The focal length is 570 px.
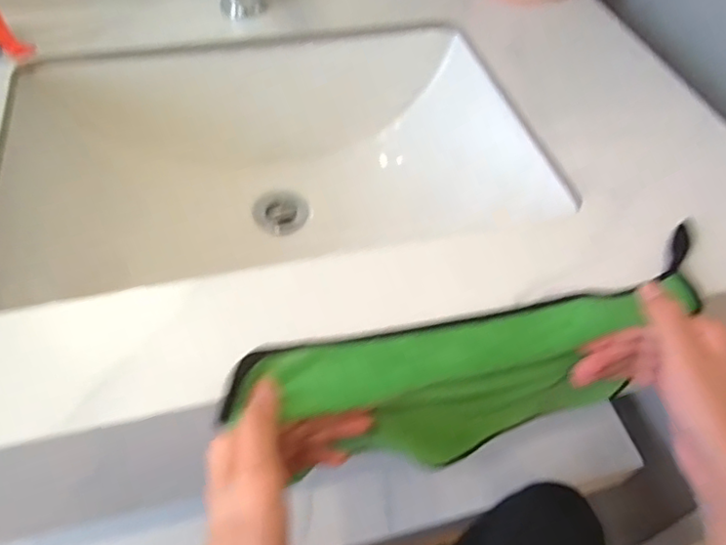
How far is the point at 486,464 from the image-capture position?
2.417 feet

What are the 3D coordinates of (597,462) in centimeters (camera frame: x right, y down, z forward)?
(32.9, 26.6, 79.8)

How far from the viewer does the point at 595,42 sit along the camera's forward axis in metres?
0.604

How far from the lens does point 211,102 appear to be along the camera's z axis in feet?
1.985

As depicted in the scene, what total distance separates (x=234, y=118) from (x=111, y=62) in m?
0.129

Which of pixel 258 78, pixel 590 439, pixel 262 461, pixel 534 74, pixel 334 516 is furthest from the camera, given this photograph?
pixel 590 439

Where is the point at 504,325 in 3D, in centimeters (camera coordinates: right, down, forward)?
(8.8, 3.3, 35.8)

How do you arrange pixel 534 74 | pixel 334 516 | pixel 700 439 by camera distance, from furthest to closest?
pixel 334 516 → pixel 534 74 → pixel 700 439

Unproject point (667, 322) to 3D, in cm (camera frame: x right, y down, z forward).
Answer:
(18.8, 3.1, 35.1)

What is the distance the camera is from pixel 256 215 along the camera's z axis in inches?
24.99

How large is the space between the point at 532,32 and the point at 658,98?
149 millimetres

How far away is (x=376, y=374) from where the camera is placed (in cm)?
33.9

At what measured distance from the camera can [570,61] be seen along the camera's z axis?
1.882ft

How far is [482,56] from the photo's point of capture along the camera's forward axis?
57.5 cm

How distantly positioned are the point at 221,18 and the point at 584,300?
0.478 m

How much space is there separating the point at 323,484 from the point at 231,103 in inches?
18.70

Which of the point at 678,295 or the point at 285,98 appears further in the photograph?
the point at 285,98

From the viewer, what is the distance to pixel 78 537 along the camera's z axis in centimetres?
71.0

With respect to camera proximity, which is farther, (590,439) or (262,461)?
(590,439)

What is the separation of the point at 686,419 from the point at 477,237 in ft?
0.613

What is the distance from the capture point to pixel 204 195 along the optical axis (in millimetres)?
609

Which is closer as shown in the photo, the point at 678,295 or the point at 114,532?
the point at 678,295

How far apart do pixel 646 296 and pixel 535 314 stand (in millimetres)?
75
